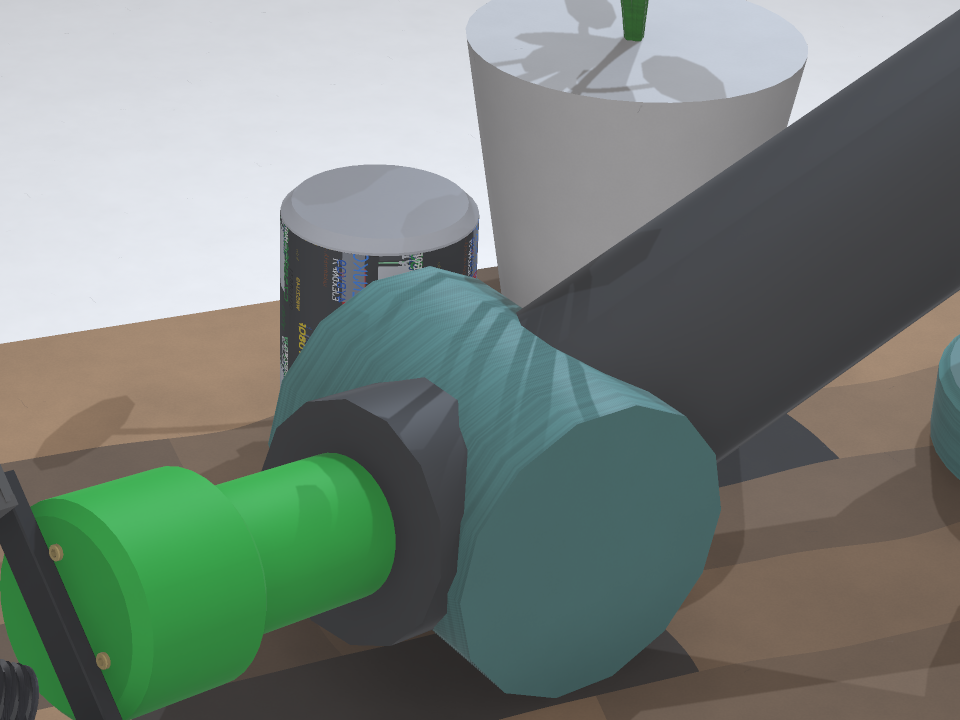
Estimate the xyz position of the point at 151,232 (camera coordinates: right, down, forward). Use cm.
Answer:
(-39.8, -15.5, 288.2)

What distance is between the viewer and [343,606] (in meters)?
0.778

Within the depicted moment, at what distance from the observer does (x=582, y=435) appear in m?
0.751

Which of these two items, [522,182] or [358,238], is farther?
[522,182]

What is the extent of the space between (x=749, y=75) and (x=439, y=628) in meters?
0.300

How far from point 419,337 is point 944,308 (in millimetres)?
353

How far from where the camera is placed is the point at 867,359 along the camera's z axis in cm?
102.3

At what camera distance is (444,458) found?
2.458 ft

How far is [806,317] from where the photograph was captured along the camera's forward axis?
80.4 cm

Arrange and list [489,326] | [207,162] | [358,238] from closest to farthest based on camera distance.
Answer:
[489,326]
[358,238]
[207,162]

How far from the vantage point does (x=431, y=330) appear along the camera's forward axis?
2.627ft

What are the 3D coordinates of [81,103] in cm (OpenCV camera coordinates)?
(-54.1, -34.8, 322.7)

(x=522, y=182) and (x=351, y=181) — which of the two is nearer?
(x=351, y=181)

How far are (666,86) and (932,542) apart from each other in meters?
0.208

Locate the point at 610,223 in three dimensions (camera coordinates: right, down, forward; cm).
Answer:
(5.3, -5.5, 96.6)

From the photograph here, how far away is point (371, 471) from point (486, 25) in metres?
0.300

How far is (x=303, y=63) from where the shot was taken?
133.41 inches

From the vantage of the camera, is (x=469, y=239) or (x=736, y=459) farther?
(x=736, y=459)

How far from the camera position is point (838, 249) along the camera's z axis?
80.6 cm

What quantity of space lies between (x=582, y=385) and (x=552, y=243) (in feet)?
0.723

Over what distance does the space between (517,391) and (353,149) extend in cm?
238.5

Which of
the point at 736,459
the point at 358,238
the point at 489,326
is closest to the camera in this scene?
the point at 489,326

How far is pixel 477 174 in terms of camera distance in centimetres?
307.2
